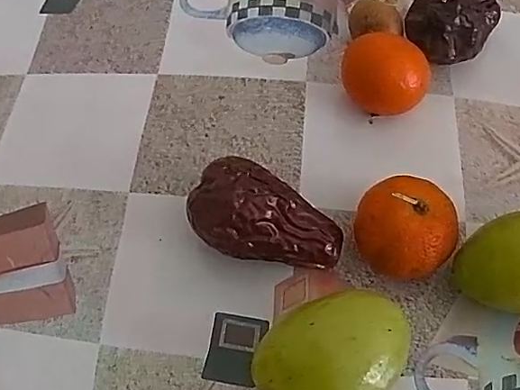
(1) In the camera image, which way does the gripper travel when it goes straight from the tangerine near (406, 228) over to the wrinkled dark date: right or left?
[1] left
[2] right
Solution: 1
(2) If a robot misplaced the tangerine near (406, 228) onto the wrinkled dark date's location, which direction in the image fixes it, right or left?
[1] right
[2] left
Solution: 1
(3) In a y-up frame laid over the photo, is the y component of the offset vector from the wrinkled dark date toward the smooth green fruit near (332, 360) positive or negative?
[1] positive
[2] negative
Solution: 2
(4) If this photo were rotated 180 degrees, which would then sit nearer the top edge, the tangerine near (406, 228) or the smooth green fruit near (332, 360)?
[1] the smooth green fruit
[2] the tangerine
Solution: 1
